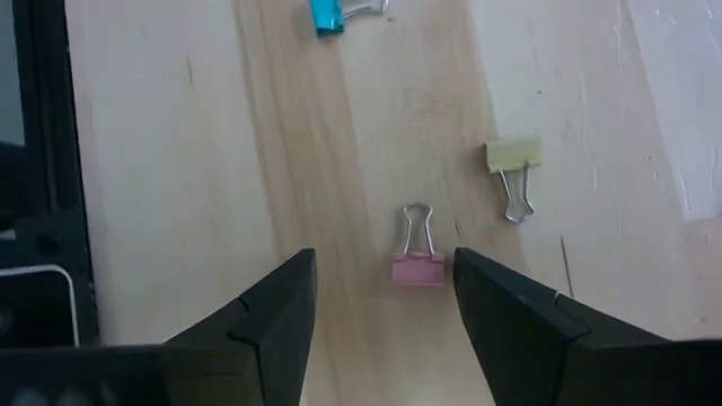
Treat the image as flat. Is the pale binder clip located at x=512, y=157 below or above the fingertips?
Above.
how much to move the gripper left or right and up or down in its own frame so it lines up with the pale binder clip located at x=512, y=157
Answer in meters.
Right: 0.036 m and up: 0.030 m.
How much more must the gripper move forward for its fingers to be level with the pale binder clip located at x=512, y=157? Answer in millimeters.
About 12 mm.
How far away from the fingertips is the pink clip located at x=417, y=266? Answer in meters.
About 0.007 m.
